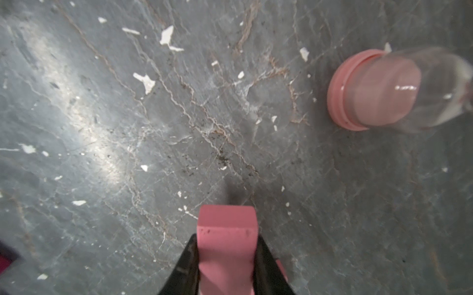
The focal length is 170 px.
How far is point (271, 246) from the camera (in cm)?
13.3
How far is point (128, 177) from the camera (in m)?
0.104
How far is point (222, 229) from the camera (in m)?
0.075
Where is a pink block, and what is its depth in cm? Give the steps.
Position in the image: (227, 224)
Opposite edges: (198, 250), (255, 250)
Apparent span = 255 − 198 = 57 px
Actual span ≈ 2.7 cm
Distance from the camera = focal length × actual span ÷ apparent span = 170 × 2.7 ÷ 57 = 8.1 cm
